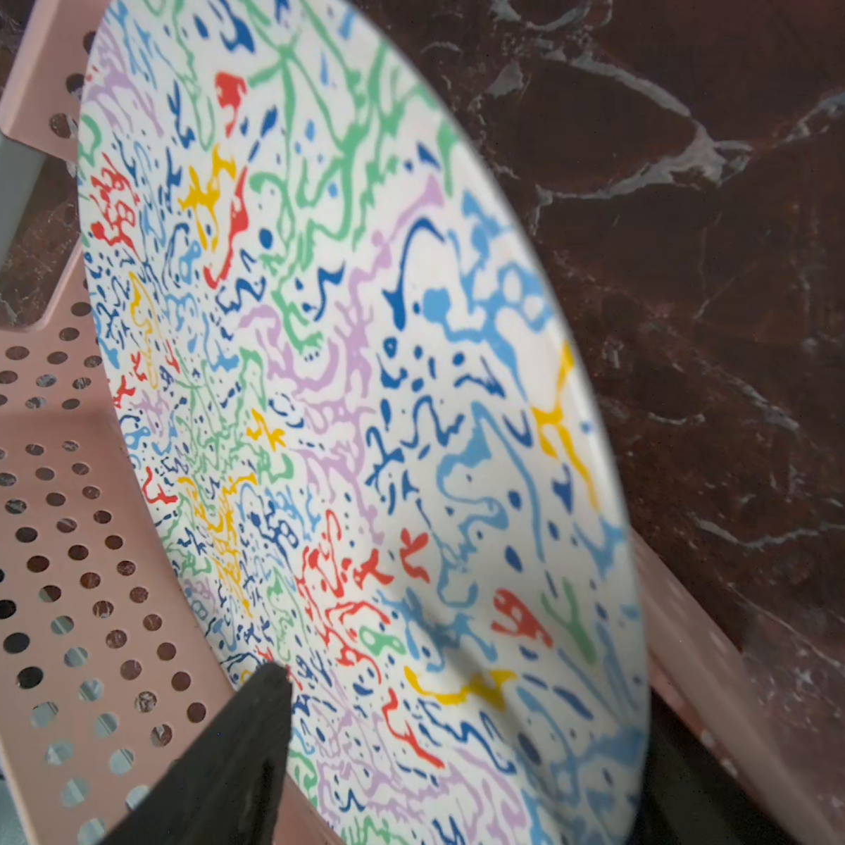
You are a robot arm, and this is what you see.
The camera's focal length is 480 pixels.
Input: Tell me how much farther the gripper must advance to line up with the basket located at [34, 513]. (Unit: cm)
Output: 11.5 cm in the pointing direction.
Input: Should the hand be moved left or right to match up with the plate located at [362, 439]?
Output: Left for the plate located at [362, 439].
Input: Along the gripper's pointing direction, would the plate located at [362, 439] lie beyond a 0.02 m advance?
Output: yep
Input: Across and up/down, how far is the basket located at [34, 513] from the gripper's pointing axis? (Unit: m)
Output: Move 0.191 m to the left and 0.049 m down.
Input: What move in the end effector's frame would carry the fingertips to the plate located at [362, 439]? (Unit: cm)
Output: In the gripper's own frame, the offset from the fingertips to the plate located at [362, 439] is 2.0 cm to the left, 3.3 cm up and 3.4 cm forward.
